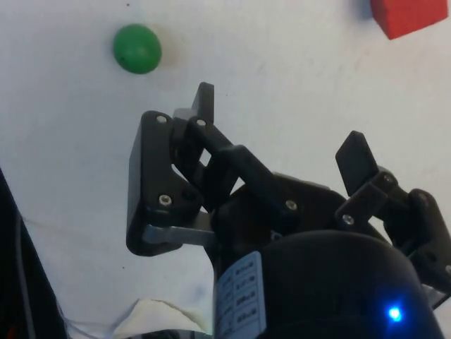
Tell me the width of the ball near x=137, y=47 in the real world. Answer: Around 0.042 meters
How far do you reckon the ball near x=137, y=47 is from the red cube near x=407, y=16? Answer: Around 0.229 meters
